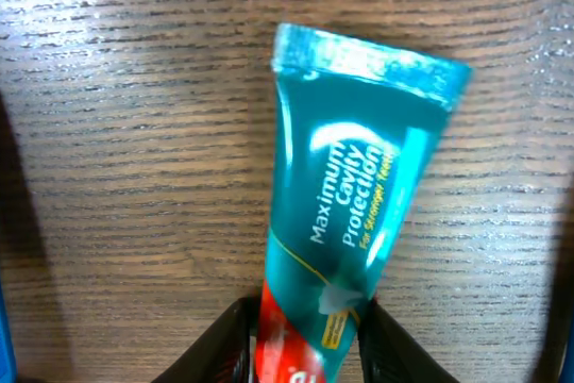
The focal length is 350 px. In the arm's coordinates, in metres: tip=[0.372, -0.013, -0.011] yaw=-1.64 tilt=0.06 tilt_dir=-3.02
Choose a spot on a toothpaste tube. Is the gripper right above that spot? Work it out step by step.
Toothpaste tube: at (369, 95)
Where the gripper would land: (311, 316)
Gap right in the picture ≈ 0.011 m
Gap up in the picture ≈ 0.062 m
Picture right, in the arm's axes = (cos(yaw), sin(yaw)) = (cos(-1.64), sin(-1.64)) = (-0.069, -0.998)
Picture up, in the arm's axes = (-sin(yaw), cos(yaw)) = (0.998, -0.069)
Move = gap right × picture right + gap up × picture up = 0.011 × (-0.069, -0.998) + 0.062 × (0.998, -0.069) = (0.061, -0.015) m
Goal = tip + move = (0.372, -0.013) + (0.061, -0.015) = (0.433, -0.028) m
Length of the move = √(0.061² + (-0.015)²) = 0.063 m
Lined up (within 0.02 m)? 0.063 ≥ 0.02, so no
